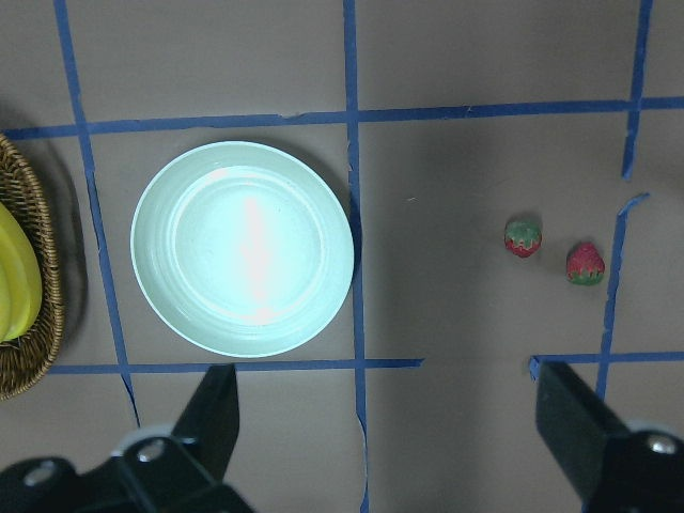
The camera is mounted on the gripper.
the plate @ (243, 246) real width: 19.9 cm
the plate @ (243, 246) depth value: 46.1 cm
